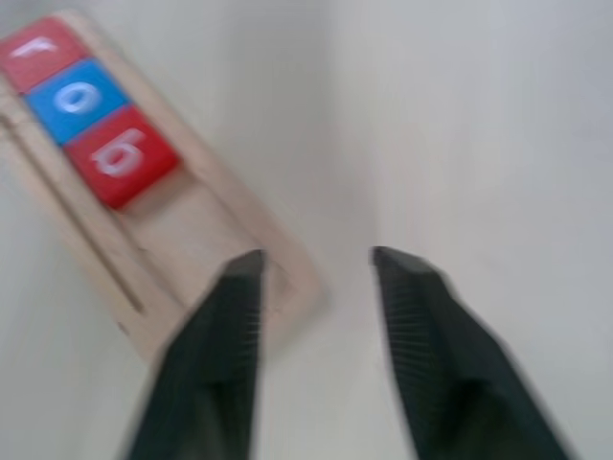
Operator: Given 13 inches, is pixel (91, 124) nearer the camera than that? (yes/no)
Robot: yes
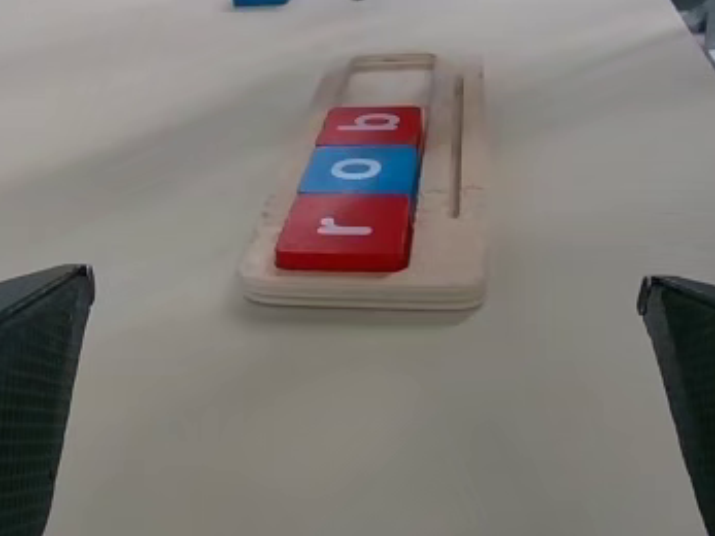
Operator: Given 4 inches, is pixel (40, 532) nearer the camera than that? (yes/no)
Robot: yes
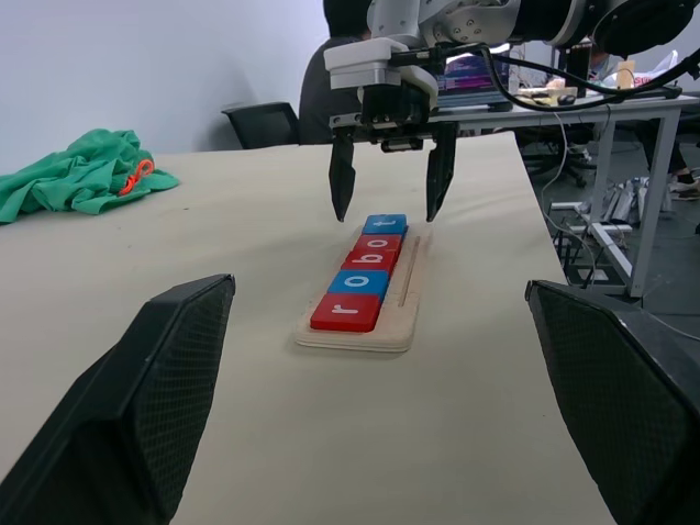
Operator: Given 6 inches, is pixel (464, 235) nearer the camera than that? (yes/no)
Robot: no
